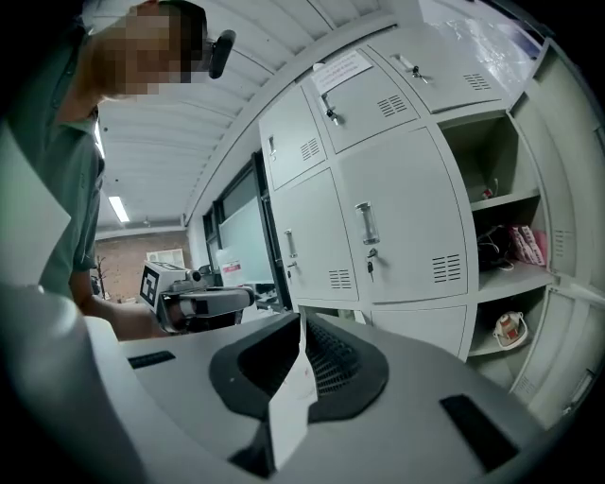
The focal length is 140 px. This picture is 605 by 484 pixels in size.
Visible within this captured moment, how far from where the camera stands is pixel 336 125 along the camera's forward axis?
1.207ft

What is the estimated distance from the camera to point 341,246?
410 mm

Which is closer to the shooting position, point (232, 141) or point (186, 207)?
point (232, 141)

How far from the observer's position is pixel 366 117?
0.309 metres

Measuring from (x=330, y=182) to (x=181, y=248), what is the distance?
4.729 meters

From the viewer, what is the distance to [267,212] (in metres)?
1.675

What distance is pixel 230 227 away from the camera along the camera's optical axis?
2.492 meters

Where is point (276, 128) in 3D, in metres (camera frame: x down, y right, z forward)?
(-0.508, -0.117, 0.524)

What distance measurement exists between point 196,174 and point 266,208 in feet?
5.926

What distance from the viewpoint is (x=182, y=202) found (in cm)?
288.7

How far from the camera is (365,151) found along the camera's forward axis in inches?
13.04

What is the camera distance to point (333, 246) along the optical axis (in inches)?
16.86

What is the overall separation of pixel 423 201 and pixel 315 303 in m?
0.454

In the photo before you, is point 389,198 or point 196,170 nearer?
point 389,198

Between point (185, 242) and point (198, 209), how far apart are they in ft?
4.344

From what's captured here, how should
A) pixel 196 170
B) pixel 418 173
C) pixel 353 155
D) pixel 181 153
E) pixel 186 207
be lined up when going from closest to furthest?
pixel 418 173
pixel 353 155
pixel 181 153
pixel 196 170
pixel 186 207

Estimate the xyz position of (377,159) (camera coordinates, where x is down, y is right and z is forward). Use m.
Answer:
(-0.219, 0.193, 0.316)
